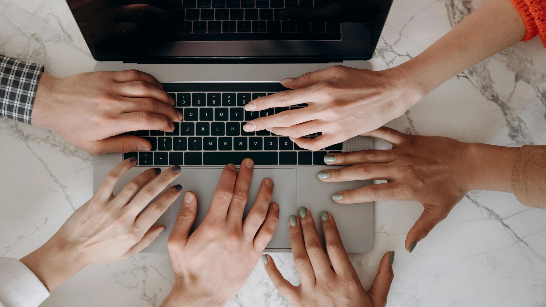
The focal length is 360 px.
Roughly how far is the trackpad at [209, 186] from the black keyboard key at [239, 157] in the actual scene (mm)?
roughly 52 mm
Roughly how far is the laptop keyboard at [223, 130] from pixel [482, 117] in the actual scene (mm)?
roughly 340 mm
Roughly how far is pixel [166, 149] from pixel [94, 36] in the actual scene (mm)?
roughly 159 mm
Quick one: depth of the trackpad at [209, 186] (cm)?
roughly 44.9 cm
